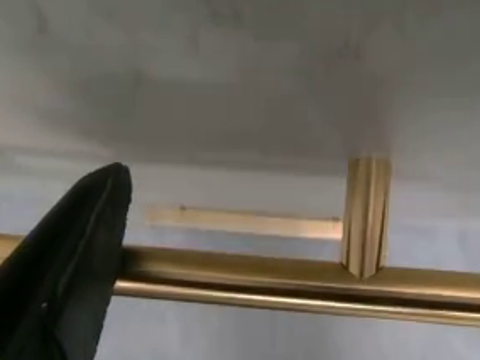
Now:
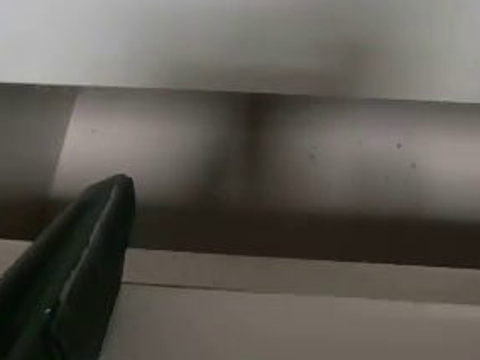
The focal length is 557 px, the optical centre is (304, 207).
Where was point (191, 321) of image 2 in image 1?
out of view
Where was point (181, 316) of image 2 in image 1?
out of view
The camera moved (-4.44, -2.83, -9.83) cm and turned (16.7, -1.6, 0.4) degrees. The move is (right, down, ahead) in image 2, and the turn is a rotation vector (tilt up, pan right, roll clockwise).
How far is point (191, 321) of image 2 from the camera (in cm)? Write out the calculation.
In image 1: out of view, so can't triangulate
Estimated depth ≈ 14.0 cm
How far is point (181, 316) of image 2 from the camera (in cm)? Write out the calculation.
In image 1: out of view, so can't triangulate
Estimated depth ≈ 14.0 cm
